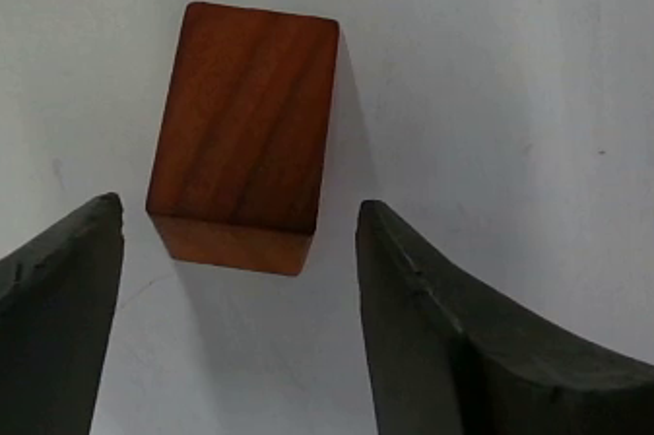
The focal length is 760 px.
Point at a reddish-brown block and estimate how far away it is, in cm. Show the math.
Location: (247, 125)
Opposite edges: (159, 128), (326, 149)
Size in pixels = √((326 - 159)² + (149 - 128)²) = 168 px
True size ≈ 3.1 cm
Distance = focal length × true size / size in pixels = 760 × 3.1 / 168 = 14.0 cm
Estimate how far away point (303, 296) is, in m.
0.170
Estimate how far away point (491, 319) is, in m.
0.087
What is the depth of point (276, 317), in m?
0.173
